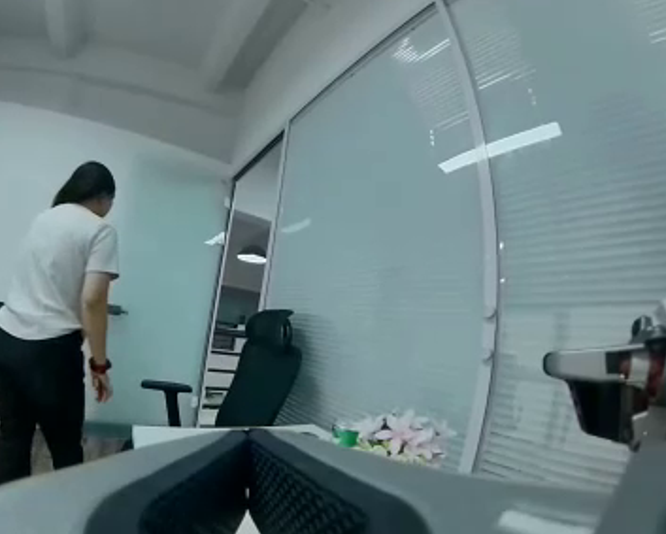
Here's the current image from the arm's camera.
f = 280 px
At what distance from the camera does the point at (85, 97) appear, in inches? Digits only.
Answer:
67.1
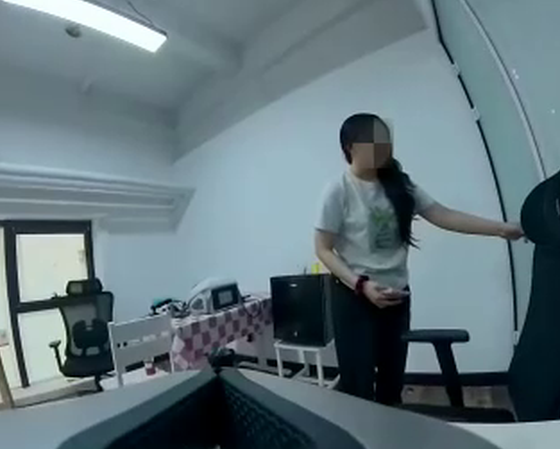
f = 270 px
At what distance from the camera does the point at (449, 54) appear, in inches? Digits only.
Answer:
66.3
